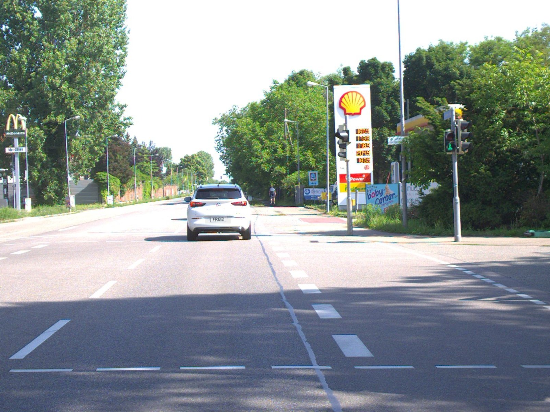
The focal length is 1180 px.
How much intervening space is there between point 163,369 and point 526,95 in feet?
87.4

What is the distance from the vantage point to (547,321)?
1342 cm

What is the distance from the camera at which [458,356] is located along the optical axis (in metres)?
10.7

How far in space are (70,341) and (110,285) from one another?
6779 millimetres

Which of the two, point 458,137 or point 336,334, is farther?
point 458,137

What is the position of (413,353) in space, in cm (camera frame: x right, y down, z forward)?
(130, 137, 1103)

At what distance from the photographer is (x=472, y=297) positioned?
52.5 ft

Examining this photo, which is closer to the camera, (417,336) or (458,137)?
(417,336)

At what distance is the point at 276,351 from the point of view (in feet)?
35.8

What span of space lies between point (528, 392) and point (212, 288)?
9.33 metres

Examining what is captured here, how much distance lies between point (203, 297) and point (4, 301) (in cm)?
274

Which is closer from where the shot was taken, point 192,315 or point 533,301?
point 192,315

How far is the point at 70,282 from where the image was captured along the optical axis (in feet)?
63.5

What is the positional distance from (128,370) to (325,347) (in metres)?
2.23

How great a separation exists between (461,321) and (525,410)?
5.05 metres

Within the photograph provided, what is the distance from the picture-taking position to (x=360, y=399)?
8.64 meters

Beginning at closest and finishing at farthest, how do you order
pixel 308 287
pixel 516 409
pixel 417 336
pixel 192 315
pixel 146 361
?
pixel 516 409
pixel 146 361
pixel 417 336
pixel 192 315
pixel 308 287

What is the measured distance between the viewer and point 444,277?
18927 mm

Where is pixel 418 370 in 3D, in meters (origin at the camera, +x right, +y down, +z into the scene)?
(1.22, 1.39, 10.05)

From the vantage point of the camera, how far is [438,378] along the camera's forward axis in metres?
9.62

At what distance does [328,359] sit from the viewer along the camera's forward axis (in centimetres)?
1066

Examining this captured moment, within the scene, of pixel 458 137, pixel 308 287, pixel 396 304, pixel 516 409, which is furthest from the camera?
pixel 458 137

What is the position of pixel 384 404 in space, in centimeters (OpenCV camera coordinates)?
(78, 140, 834)
